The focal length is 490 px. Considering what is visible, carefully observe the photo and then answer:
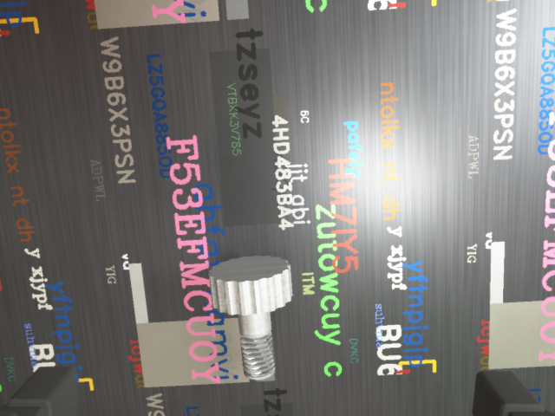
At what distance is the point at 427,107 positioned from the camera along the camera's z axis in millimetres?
232

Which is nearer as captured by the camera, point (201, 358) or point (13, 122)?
point (13, 122)

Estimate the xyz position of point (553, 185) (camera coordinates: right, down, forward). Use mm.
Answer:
(135, -11, 238)

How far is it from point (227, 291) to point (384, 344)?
0.315 feet

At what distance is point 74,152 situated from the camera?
0.779 ft

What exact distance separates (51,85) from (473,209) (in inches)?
8.41

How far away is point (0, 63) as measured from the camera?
9.04 inches

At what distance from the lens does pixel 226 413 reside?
0.869 ft

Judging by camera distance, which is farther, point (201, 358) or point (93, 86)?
point (201, 358)

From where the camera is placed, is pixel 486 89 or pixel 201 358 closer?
pixel 486 89

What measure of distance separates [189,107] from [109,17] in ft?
0.18

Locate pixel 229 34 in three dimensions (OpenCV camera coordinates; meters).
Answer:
(-0.022, -0.081, 0.226)

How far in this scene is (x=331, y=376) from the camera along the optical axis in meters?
0.26

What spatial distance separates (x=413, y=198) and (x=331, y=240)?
0.149ft

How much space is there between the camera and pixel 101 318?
25.5 centimetres

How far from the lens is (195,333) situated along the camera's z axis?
0.839 feet

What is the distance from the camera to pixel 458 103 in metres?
0.23
